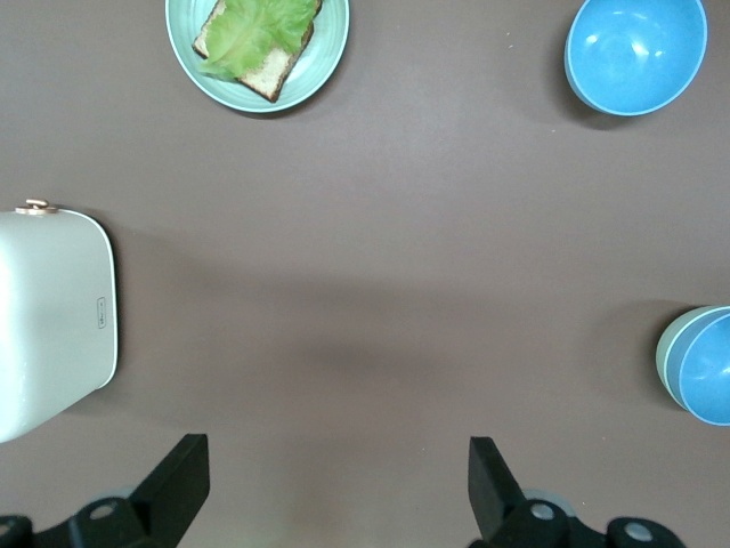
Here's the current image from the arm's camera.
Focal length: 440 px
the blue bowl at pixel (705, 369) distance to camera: 53.8 cm
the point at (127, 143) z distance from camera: 52.5 cm
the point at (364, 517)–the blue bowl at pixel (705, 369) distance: 48.1 cm
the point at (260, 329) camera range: 56.3 cm
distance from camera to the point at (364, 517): 61.4 cm
